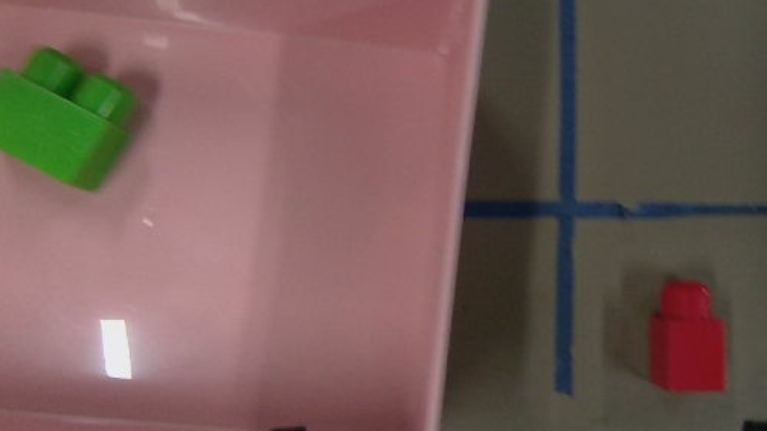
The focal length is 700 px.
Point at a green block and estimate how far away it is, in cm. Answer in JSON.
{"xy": [54, 116], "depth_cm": 33.1}
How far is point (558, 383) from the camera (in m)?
0.35
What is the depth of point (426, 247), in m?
0.35
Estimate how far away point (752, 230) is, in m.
0.37
